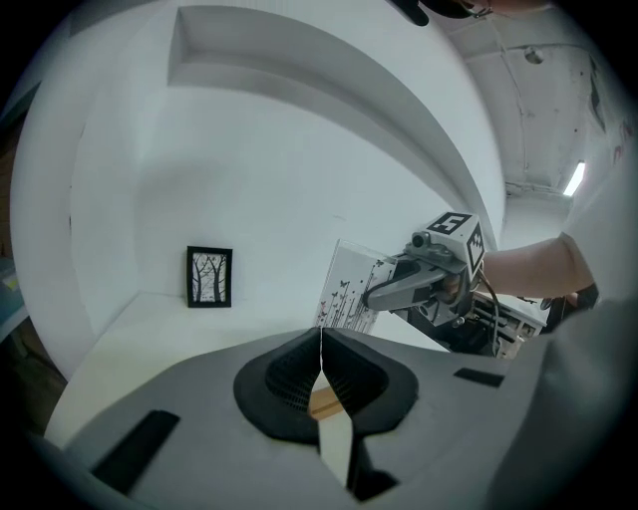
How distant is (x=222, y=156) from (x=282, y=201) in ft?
0.624

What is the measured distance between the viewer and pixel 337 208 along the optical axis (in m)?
0.459

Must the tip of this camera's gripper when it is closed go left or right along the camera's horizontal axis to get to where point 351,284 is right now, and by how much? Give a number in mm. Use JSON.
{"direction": "right", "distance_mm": 24}

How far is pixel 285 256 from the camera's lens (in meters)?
0.426

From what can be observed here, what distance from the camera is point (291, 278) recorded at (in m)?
0.450

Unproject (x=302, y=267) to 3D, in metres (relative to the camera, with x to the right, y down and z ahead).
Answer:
(-0.055, 0.041, 0.457)

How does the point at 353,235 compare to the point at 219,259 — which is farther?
the point at 353,235

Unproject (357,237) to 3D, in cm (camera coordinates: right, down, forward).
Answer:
(13.0, -5.8, 52.0)

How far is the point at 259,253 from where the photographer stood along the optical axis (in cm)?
39.2

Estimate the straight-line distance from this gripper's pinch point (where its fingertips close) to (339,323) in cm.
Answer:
5.4

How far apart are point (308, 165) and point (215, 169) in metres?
0.241

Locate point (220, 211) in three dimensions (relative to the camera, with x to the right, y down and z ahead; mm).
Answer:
(-244, -104, 324)

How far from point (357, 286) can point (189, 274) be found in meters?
0.382

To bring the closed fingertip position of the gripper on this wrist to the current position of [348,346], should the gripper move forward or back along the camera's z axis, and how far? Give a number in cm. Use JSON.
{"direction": "back", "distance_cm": 3.1}

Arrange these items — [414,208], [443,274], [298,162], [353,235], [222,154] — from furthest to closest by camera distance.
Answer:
[414,208], [353,235], [298,162], [222,154], [443,274]

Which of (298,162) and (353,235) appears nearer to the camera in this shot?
(298,162)

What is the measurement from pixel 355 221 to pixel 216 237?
41.9 centimetres

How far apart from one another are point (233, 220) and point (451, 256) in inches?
17.05

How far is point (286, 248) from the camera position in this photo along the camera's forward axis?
42.2 cm

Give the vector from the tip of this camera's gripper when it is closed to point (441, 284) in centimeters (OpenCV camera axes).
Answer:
(14.7, -1.4, 5.2)

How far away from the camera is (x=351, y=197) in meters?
0.470

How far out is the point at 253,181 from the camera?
1.112 ft

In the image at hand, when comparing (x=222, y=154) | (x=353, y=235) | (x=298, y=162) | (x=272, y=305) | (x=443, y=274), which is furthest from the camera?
(x=353, y=235)

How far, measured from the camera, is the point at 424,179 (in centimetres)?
61.6

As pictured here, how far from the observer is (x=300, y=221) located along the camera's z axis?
0.420 meters

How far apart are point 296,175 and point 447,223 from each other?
36.2 cm
